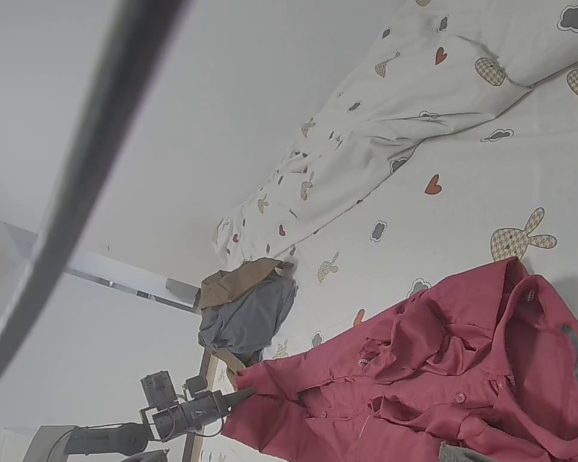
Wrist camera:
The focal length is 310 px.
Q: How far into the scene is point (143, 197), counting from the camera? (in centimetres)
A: 175.6cm
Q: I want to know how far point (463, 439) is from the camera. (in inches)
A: 8.6in
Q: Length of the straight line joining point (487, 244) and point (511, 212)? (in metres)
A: 0.051m
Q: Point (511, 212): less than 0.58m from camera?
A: yes
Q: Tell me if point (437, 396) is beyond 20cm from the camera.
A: yes
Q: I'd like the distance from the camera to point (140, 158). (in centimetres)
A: 150.5cm
